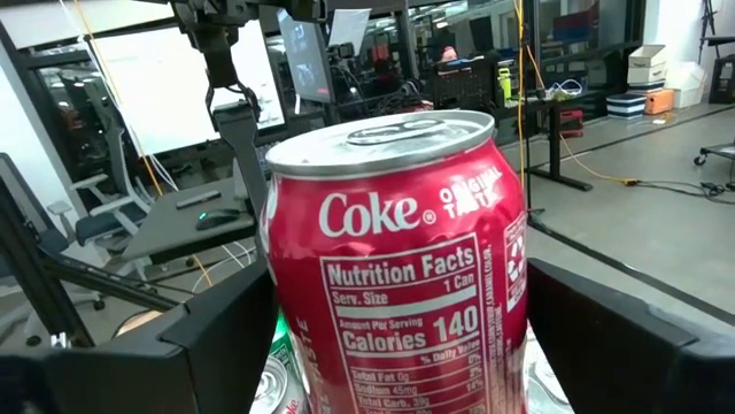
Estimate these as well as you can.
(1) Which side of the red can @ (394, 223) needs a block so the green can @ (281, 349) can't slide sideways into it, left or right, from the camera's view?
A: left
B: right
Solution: A
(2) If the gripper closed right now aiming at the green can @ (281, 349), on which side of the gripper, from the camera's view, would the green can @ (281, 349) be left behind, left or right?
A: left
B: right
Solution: A
